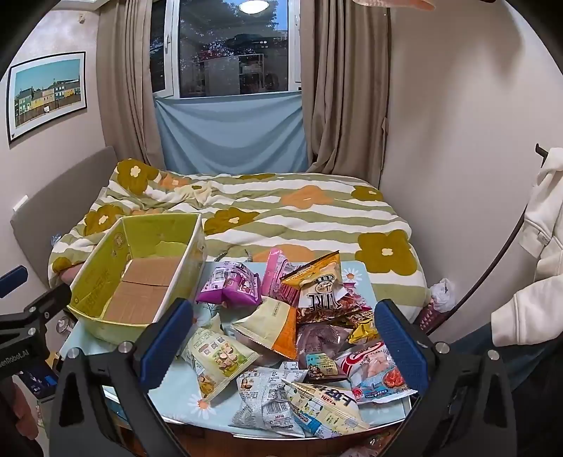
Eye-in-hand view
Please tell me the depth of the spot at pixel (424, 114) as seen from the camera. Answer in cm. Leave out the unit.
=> 84.1
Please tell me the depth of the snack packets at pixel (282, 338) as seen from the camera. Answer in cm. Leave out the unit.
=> 29.6
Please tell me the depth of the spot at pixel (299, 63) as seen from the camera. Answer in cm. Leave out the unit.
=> 120.7
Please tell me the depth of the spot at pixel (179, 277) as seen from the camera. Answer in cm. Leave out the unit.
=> 34.0
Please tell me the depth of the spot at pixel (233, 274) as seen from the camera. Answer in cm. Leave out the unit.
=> 37.5
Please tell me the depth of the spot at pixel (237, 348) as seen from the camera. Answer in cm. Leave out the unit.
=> 28.3
